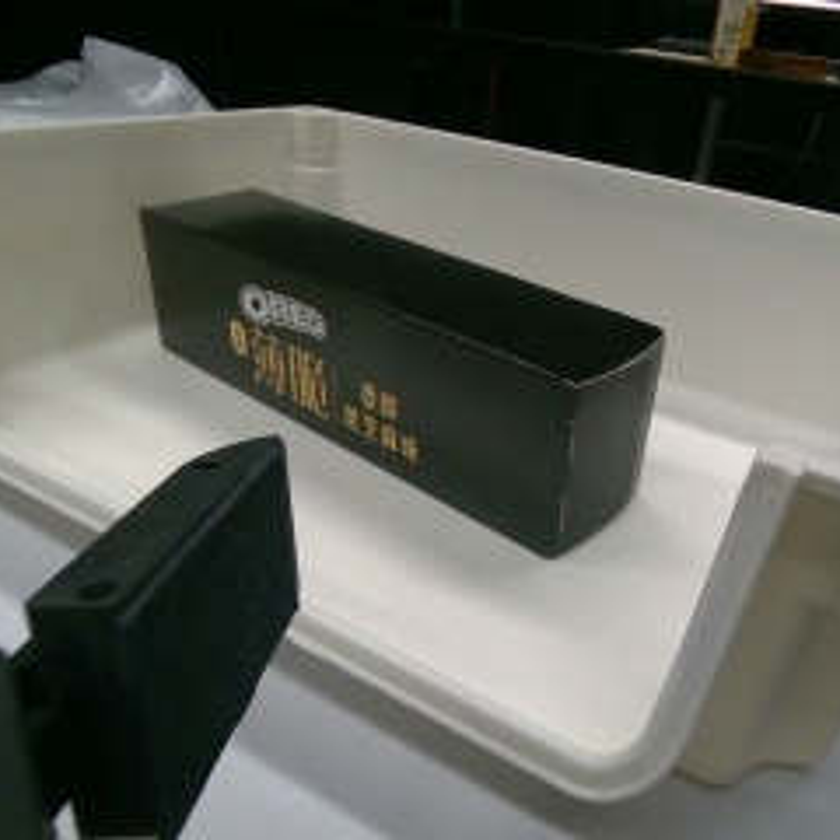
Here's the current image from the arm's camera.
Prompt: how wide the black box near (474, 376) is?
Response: Around 2.7 in across.

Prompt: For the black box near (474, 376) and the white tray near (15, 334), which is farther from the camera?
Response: The white tray sits farther back.

